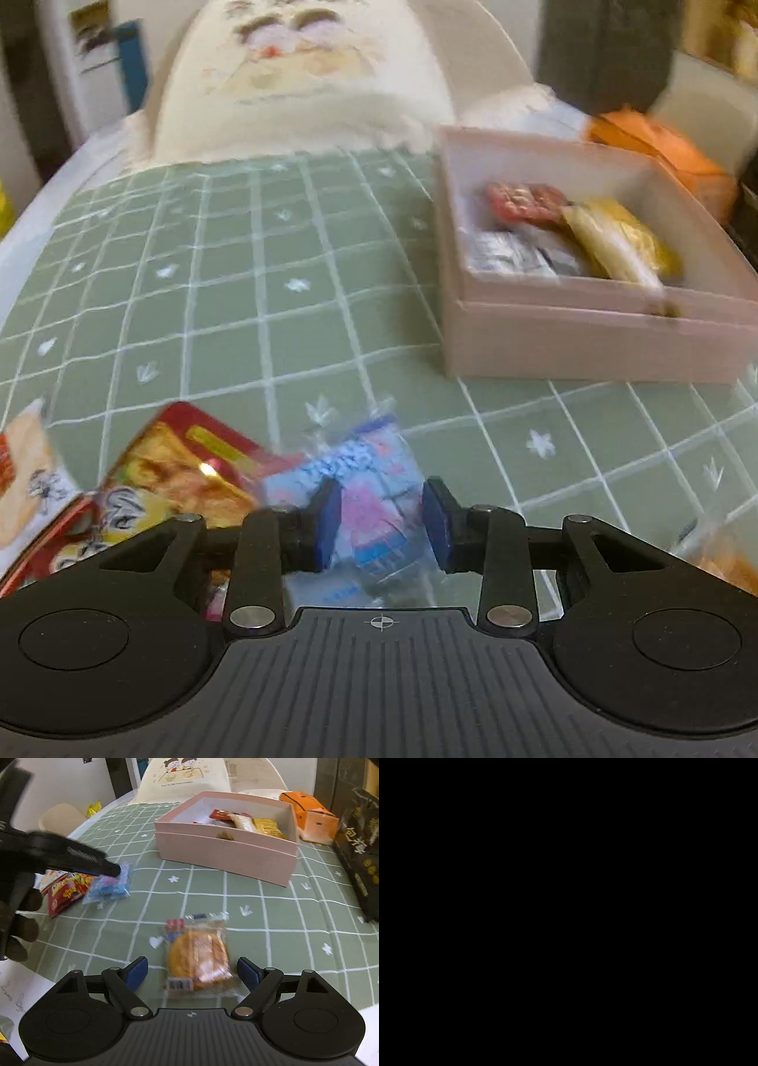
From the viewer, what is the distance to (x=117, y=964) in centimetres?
16.7

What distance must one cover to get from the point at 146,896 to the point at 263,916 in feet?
0.475

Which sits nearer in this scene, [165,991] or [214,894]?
[165,991]

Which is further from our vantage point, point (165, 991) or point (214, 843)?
point (214, 843)

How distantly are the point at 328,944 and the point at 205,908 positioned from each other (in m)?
0.151

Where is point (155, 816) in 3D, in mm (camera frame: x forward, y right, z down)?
(405, -94, -267)

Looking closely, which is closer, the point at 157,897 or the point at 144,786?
the point at 157,897

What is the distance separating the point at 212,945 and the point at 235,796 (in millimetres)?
325

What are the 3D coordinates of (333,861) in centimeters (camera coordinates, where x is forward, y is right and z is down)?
(24.2, 26.9, -10.7)

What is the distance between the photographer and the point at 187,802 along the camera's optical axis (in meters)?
0.272

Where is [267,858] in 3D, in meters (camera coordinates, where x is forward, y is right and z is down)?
(0.190, 0.091, -0.071)

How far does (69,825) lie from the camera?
0.926 meters

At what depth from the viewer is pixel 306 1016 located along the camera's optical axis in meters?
0.046

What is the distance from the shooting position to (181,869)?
249 mm

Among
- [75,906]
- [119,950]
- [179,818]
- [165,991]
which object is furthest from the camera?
[179,818]

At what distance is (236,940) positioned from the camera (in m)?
0.173

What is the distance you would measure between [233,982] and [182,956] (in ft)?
0.173

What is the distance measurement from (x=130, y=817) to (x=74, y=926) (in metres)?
0.377

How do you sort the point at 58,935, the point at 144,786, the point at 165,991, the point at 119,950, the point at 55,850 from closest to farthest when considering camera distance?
the point at 55,850 → the point at 165,991 → the point at 119,950 → the point at 58,935 → the point at 144,786

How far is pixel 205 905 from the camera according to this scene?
20.3 centimetres

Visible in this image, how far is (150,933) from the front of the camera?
0.613ft

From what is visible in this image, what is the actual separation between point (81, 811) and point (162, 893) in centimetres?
256.9

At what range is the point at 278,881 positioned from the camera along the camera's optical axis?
0.208 meters
